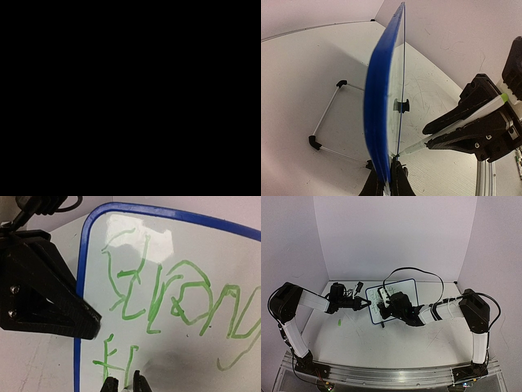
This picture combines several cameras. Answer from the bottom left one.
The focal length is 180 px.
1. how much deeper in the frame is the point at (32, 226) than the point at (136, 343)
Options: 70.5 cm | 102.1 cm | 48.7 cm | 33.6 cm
33.6 cm
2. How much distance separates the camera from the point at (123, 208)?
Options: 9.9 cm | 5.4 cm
9.9 cm
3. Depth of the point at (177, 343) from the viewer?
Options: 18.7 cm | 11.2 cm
11.2 cm
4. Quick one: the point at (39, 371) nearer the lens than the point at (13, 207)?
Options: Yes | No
No
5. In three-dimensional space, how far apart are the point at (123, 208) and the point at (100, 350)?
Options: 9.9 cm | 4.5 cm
9.9 cm
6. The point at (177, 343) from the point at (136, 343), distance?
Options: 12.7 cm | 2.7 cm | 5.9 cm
2.7 cm
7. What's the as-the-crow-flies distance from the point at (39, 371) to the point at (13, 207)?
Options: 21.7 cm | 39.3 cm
21.7 cm
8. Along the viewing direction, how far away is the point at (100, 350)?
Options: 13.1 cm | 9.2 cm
13.1 cm
